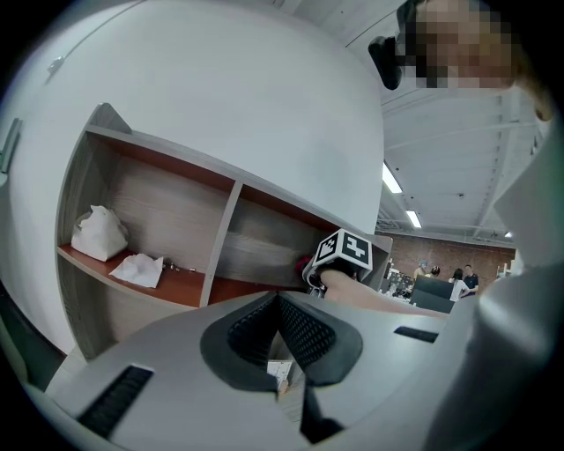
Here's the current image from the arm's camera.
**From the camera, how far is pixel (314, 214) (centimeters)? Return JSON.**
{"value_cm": 24.9}

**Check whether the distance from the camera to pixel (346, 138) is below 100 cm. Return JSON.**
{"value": true}

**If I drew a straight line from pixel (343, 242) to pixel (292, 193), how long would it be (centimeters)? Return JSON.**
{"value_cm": 21.6}

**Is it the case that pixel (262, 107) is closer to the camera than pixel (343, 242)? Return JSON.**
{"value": false}

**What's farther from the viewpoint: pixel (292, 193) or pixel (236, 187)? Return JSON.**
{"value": "pixel (292, 193)"}

